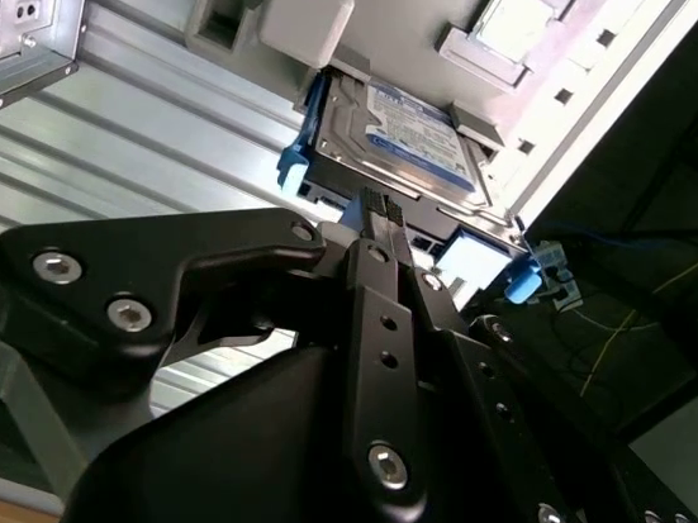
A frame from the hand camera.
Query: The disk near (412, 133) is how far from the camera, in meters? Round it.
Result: 0.26 meters
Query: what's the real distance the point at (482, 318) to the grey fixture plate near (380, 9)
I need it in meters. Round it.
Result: 0.24 meters
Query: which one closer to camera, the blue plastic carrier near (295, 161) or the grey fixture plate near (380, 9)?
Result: the blue plastic carrier
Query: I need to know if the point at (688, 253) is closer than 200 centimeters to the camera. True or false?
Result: true
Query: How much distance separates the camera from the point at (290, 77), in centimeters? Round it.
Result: 32 centimeters
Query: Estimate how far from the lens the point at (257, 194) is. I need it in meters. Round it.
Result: 0.38 meters
